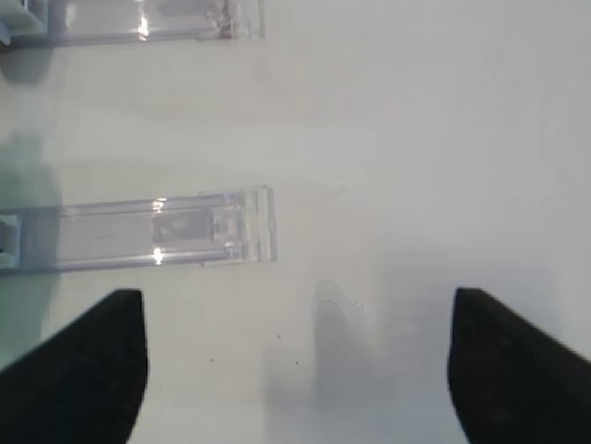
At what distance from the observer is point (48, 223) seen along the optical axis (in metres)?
0.29

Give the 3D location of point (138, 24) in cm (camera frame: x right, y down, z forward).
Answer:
(-8.7, -10.9, 31.4)

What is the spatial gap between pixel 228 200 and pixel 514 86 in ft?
0.54

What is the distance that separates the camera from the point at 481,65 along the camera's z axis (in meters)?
0.31

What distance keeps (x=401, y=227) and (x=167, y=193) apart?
0.400 feet

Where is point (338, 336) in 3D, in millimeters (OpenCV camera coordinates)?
(21, 56, 278)

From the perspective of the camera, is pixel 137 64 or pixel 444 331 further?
pixel 137 64

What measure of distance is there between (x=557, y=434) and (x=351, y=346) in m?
0.20

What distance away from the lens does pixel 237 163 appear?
0.30 m

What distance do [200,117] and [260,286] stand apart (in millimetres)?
96

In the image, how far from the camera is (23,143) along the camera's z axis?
302 mm

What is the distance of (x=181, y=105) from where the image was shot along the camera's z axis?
12.01 inches

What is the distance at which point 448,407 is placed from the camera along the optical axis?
0.27m

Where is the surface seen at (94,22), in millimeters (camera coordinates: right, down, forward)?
(-111, -111, 315)

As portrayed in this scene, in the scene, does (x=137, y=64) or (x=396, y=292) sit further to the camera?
(x=137, y=64)

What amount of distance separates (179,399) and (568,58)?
0.27m

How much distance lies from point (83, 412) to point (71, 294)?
0.21 meters

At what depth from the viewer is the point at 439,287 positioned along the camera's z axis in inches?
11.13

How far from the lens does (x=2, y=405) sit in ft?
0.25

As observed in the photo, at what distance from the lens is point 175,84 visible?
30.7cm

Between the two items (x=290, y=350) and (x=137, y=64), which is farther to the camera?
(x=137, y=64)
